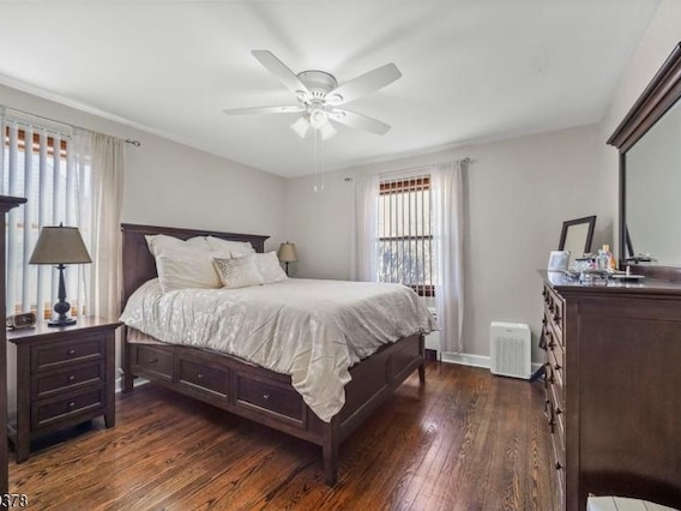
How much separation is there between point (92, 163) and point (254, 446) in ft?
8.86

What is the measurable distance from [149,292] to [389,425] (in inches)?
90.6

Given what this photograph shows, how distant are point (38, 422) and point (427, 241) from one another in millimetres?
3658

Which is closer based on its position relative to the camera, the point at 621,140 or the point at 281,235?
the point at 621,140

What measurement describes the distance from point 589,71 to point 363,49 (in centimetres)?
159

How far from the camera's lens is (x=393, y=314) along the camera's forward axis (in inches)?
100

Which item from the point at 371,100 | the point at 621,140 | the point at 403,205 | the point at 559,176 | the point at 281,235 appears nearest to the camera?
the point at 621,140

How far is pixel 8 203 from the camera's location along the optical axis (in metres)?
1.03

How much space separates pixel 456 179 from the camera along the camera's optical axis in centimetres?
353

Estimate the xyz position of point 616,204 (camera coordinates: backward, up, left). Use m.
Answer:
(-2.31, 0.38, -2.08)

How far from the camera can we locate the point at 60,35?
72.3 inches

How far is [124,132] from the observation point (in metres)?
3.04

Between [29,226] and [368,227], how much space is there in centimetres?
322

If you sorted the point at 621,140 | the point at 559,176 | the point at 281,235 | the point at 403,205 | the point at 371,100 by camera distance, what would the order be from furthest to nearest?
the point at 281,235 > the point at 403,205 > the point at 559,176 > the point at 371,100 > the point at 621,140

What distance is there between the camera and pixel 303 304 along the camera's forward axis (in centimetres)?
203

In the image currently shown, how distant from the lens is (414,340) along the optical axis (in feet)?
9.50

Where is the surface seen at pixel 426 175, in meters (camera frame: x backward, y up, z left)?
(-3.81, 0.97, -1.05)

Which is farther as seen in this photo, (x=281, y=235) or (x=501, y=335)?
(x=281, y=235)

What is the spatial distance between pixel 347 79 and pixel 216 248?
2193 mm

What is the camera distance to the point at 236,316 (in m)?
2.18

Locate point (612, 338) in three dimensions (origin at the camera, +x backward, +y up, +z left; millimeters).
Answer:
(-1154, -312, -1019)

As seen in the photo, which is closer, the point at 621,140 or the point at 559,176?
the point at 621,140

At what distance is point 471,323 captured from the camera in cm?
355
